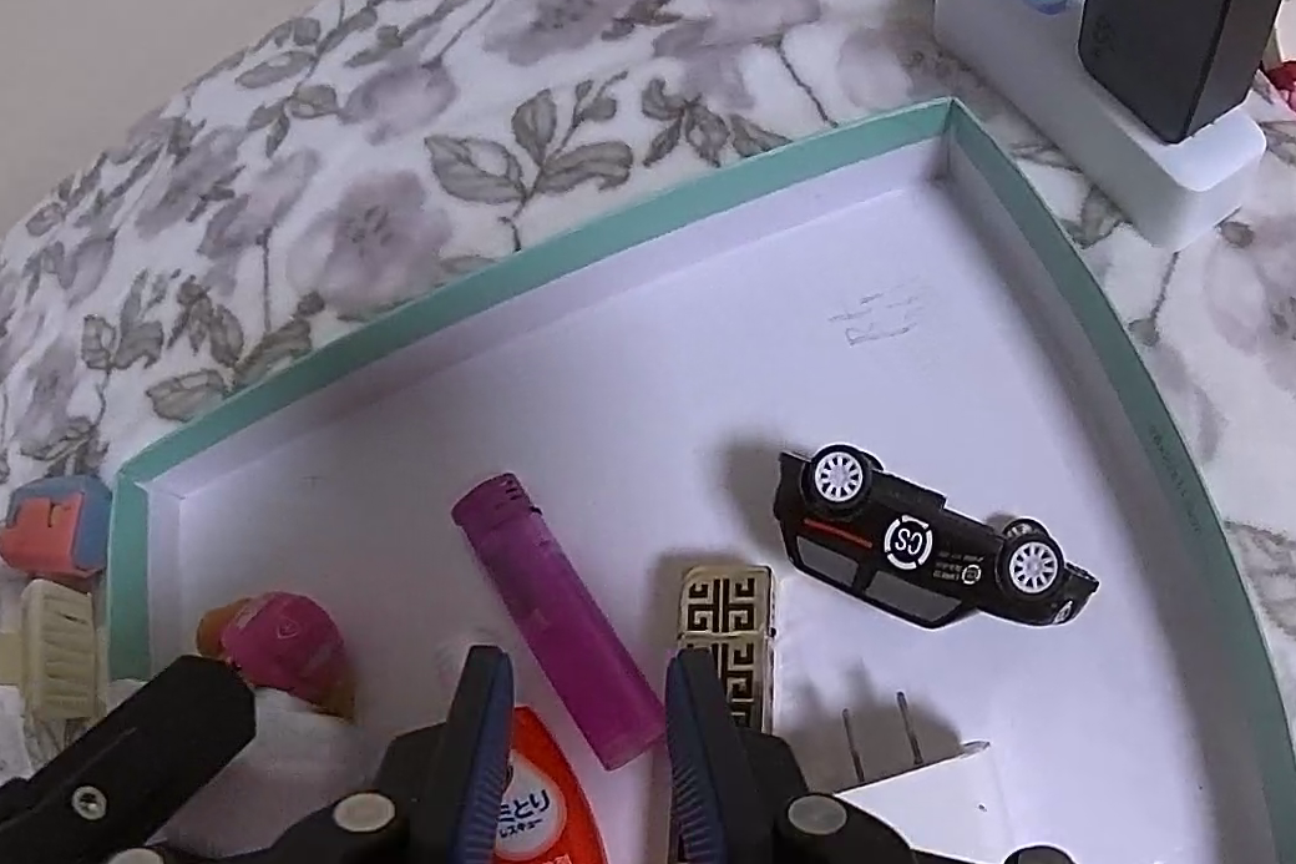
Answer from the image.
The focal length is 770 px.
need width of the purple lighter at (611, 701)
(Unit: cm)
Maybe 2.0 cm.
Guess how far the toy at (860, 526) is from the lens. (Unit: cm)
14.5 cm or so.
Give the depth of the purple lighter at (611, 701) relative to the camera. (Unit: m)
I'd say 0.169 m.
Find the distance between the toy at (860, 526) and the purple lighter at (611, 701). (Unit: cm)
About 6.8 cm apart.
